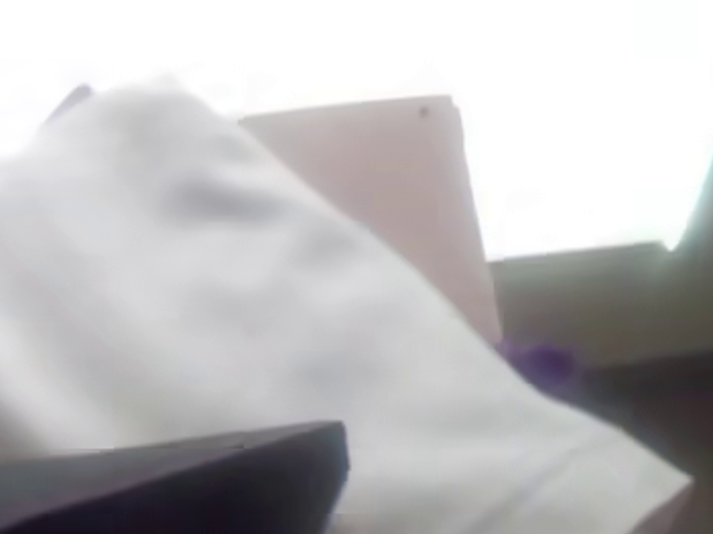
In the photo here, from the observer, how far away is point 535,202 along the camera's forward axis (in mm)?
790

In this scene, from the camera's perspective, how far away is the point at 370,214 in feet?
1.397

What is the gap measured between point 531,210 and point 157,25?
47.2cm

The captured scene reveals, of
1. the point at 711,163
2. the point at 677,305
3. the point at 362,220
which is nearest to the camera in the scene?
the point at 362,220

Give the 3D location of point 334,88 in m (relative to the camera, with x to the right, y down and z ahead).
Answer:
(-0.026, -0.167, 0.649)

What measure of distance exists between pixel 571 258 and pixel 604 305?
13.8 cm

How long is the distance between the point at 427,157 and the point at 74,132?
232 mm

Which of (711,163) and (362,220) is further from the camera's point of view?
(711,163)

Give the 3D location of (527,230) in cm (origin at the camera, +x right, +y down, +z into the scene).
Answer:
(20.8, -4.5, 83.5)

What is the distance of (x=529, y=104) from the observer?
0.675 metres

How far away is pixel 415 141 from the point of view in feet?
1.516

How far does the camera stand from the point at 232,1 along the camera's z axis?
574mm

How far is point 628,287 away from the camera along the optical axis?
0.964 meters

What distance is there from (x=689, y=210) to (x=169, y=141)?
709 mm

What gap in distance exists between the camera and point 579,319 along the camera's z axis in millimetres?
1035

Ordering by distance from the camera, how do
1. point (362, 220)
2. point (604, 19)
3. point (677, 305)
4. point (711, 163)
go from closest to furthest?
point (362, 220) → point (604, 19) → point (711, 163) → point (677, 305)

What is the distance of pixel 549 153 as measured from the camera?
0.730 metres

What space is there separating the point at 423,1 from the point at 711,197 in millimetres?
478

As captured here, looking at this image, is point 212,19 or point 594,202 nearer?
point 212,19

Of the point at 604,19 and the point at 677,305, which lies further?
the point at 677,305

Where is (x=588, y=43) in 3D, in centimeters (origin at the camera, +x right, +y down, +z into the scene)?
(21.1, -21.4, 61.1)

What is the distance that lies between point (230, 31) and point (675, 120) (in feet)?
1.540

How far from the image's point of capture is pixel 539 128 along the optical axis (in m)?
0.700
